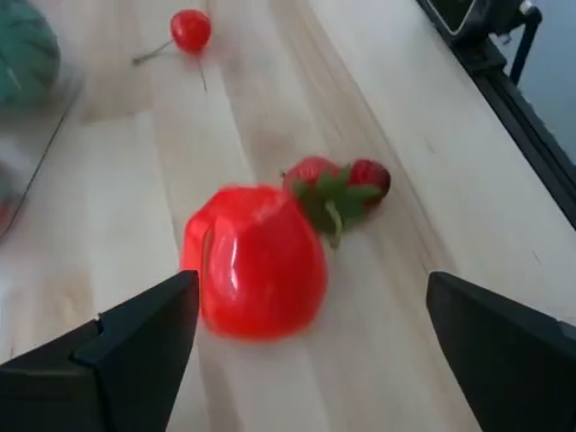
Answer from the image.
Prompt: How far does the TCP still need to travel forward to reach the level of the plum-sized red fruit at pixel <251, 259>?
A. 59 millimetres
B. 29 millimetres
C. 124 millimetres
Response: B.

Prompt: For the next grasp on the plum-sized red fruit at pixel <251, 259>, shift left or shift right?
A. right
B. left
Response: B.

